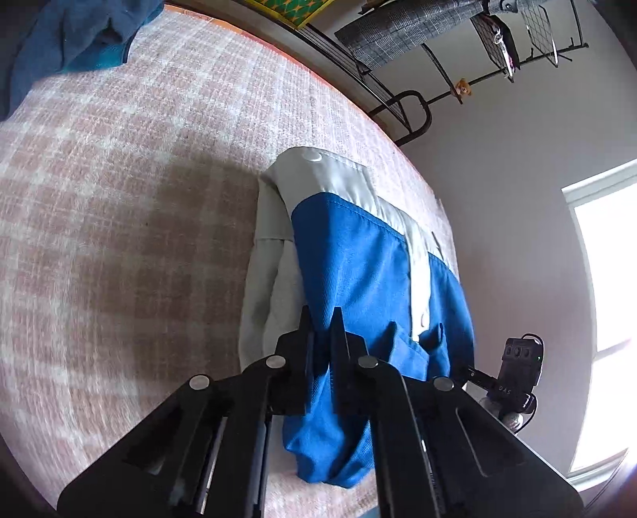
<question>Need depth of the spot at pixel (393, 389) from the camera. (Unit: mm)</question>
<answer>60</answer>
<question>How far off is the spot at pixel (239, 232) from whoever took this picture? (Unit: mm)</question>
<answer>213</answer>
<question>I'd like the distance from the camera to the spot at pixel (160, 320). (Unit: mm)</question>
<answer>149</answer>
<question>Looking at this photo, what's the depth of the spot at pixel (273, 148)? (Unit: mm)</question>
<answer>263</answer>
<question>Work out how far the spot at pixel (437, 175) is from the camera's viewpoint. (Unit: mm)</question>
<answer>1364</answer>
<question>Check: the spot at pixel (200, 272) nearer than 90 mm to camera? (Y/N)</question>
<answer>N</answer>
